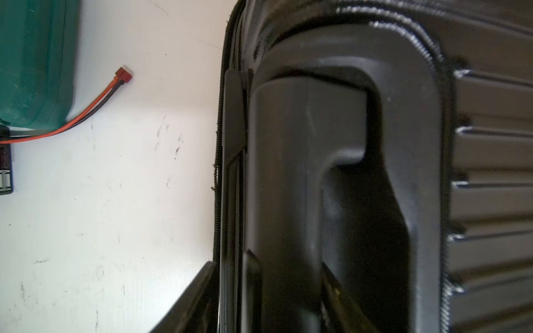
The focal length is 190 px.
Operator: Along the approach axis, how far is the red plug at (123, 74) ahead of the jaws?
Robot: Roughly 0.178 metres ahead of the tips.
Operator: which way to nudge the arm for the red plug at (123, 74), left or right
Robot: The answer is left.
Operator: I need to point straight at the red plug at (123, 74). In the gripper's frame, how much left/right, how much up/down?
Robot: You'd move 0.168 metres to the left and 0.078 metres up.
